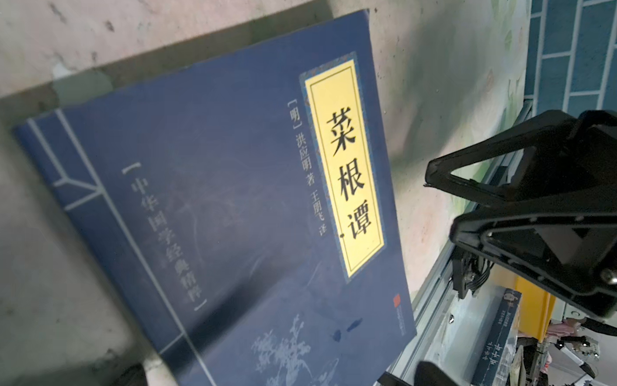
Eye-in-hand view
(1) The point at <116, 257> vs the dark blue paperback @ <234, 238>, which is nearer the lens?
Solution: The point at <116, 257>.
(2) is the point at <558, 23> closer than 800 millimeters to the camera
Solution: Yes.
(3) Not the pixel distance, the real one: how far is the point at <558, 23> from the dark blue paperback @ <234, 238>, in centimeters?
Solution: Approximately 65.8 centimeters.
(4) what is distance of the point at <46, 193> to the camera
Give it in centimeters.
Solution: Approximately 6.7 centimeters.
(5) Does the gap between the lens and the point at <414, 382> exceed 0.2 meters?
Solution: No.
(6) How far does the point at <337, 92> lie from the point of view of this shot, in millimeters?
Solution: Approximately 123 millimeters.
